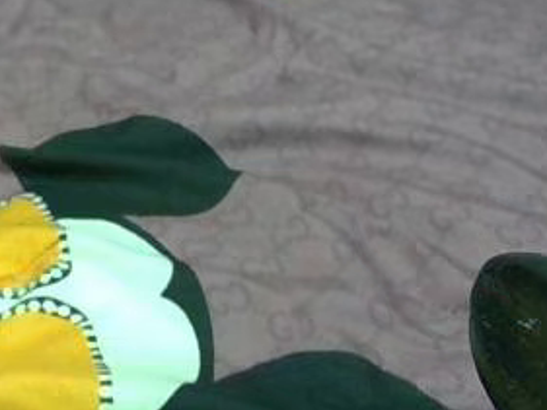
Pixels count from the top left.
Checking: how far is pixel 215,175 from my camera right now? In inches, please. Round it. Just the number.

14

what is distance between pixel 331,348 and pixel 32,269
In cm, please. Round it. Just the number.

12

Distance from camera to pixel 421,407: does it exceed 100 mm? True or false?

true

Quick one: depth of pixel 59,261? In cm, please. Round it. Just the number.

30

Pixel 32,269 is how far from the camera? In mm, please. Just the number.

299

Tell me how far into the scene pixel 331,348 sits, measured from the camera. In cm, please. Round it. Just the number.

27

